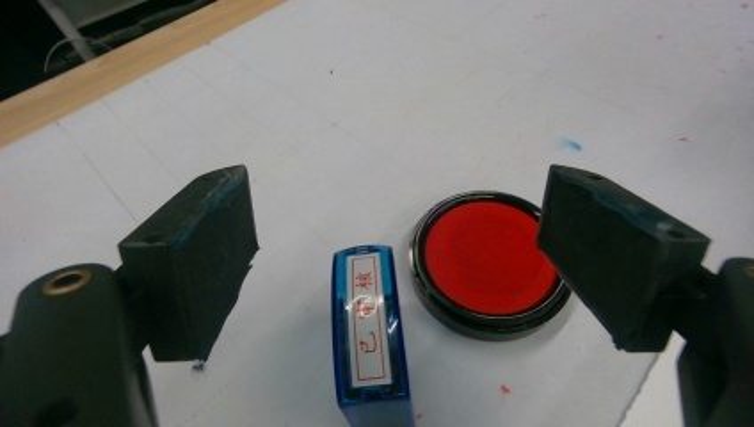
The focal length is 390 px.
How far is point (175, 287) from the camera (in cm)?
7.1
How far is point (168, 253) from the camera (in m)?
0.07
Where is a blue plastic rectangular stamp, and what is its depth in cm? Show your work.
Position in the image: (372, 390)
Edges: (333, 342), (400, 333)
Span in the image = √((400 − 333)² + (342 − 333)²) = 68 px
True span ≈ 1.8 cm
Distance = focal length × true span / span in the image = 390 × 1.8 / 68 = 10.3 cm
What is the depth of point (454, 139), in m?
0.22
